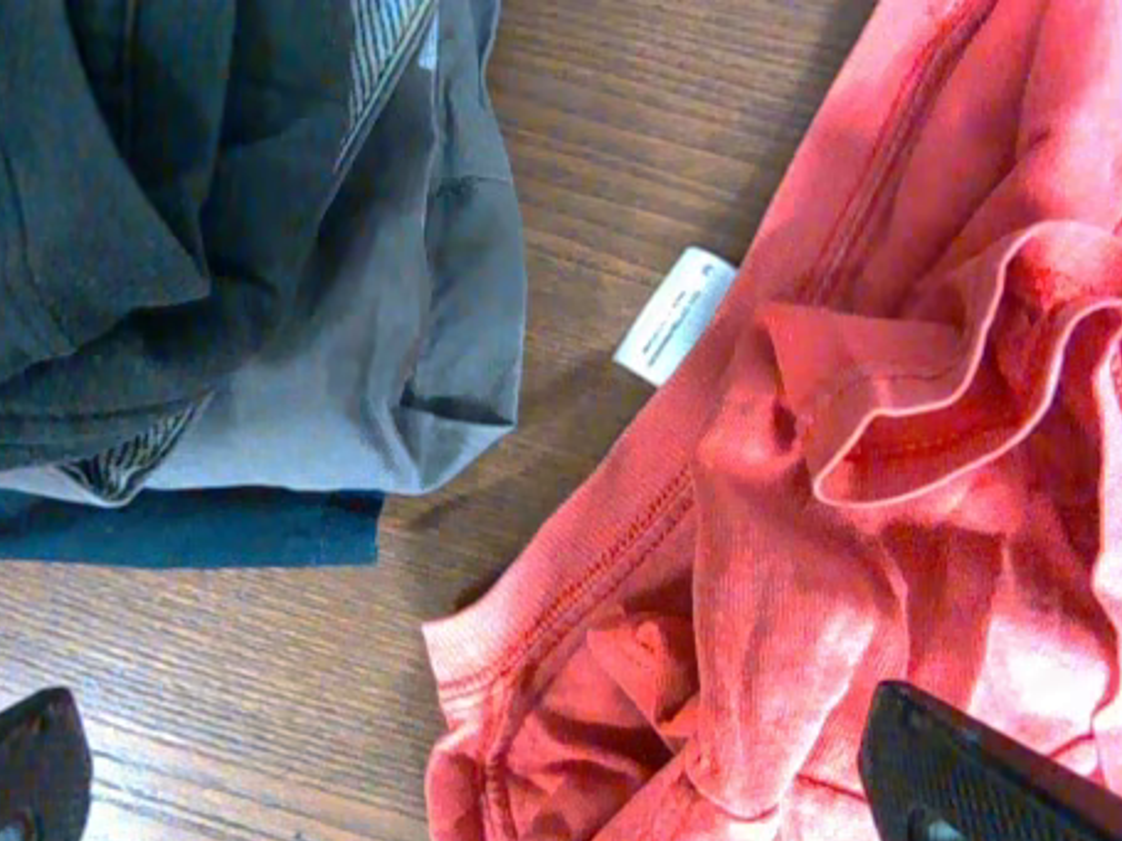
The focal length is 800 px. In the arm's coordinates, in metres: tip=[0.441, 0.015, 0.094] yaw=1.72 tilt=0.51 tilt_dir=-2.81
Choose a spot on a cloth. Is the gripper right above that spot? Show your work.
Cloth: pixel (925, 492)
Going straight down, the gripper lands at: (514, 614)
Offset right in the picture ≈ 0.077 m
Offset up in the picture ≈ 0.029 m
Picture right, in the arm's axes = (cos(yaw), sin(yaw)) = (cos(1.72), sin(1.72)) = (-0.149, 0.989)
Picture up, in the arm's axes = (-sin(yaw), cos(yaw)) = (-0.989, -0.149)
Move = offset right × picture right + offset up × picture up = 0.077 × (-0.149, 0.989) + 0.029 × (-0.989, -0.149) = (-0.040, 0.072) m
Goal = tip + move = (0.441, 0.015) + (-0.040, 0.072) = (0.401, 0.087) m
Distance to move = √((-0.040)² + 0.072²) = 0.082 m
Lined up (within 0.02 m)? 0.082 ≥ 0.02, so no
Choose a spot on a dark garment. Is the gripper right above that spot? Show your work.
Dark garment: pixel (196, 529)
Going straight down, the gripper lands at: (514, 614)
Offset right in the picture ≈ -0.069 m
Offset up in the picture ≈ 0.018 m
Picture right, in the arm's axes = (cos(yaw), sin(yaw)) = (cos(1.72), sin(1.72)) = (-0.149, 0.989)
Picture up, in the arm's axes = (-sin(yaw), cos(yaw)) = (-0.989, -0.149)
Move = offset right × picture right + offset up × picture up = -0.069 × (-0.149, 0.989) + 0.018 × (-0.989, -0.149) = (-0.008, -0.071) m
Goal = tip + move = (0.441, 0.015) + (-0.008, -0.071) = (0.433, -0.056) m
Distance to move = √((-0.008)² + (-0.071)²) = 0.071 m
Lined up (within 0.02 m)? 0.071 ≥ 0.02, so no
